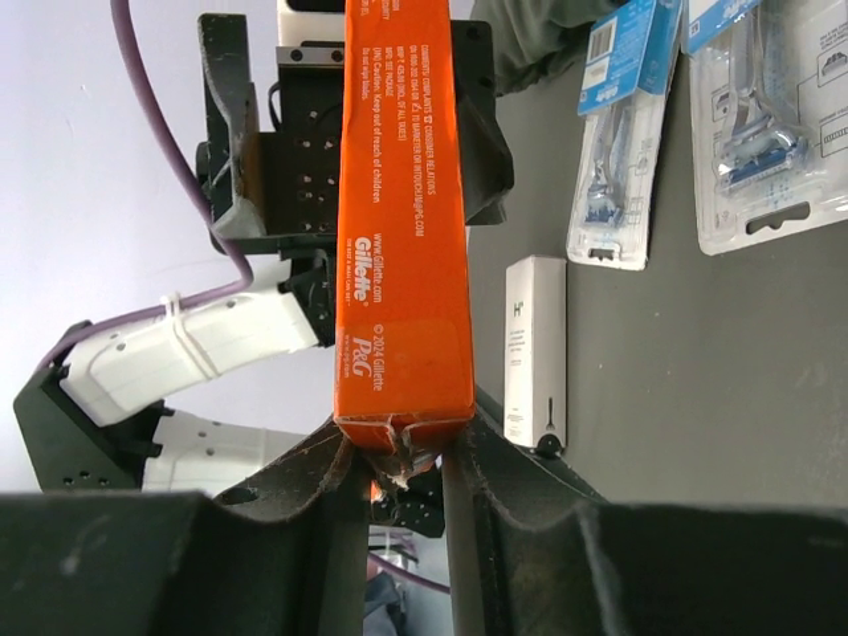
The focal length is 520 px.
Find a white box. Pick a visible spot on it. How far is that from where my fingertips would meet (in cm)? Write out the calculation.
Where the fingertips would meet: pixel (410, 393), depth ≈ 14.9 cm
White box: pixel (534, 351), depth ≈ 44.2 cm
Forward = object depth − fingertip depth = 44.2 − 14.9 = 29.3 cm
Right of the fingertips ≈ 9.8 cm
Down from the fingertips ≈ 0.5 cm
Distance = √(forward² + right² + down²) = √(29.3² + 9.8² + 0.5²) = 30.9 cm
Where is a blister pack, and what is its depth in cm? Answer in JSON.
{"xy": [770, 60], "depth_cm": 26.7}
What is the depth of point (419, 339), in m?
0.089
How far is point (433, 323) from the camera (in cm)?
9.0
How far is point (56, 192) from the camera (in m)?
0.666
